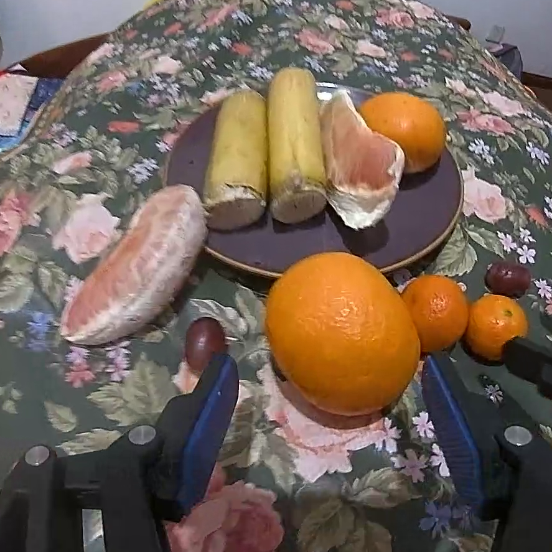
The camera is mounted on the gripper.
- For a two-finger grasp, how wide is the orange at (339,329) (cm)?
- Around 5cm
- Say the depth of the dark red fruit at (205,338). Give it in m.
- Around 0.16m
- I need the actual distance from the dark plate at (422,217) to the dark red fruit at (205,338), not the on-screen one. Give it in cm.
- Around 14cm
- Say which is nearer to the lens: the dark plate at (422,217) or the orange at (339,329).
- The orange
